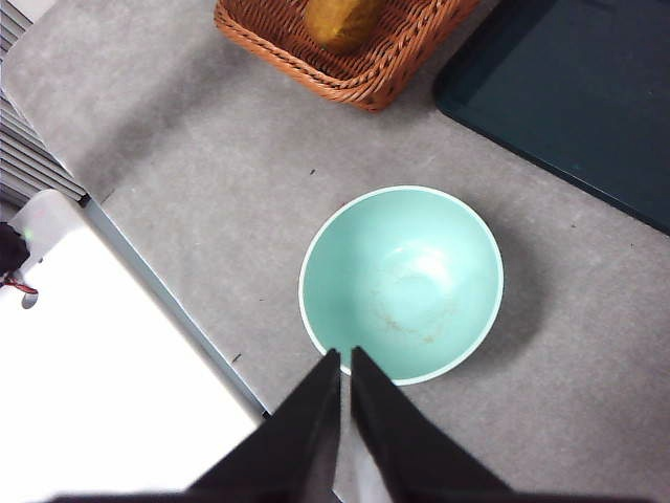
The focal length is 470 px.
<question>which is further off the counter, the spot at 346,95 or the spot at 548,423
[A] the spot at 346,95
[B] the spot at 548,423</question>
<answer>A</answer>
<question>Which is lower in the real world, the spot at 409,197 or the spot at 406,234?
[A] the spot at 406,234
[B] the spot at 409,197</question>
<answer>A</answer>
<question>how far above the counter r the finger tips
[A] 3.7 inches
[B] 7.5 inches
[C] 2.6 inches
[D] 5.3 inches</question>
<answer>B</answer>
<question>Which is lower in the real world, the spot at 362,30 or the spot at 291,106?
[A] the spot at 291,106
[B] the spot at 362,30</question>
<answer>A</answer>
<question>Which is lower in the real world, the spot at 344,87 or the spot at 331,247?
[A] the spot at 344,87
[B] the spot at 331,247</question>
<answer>B</answer>
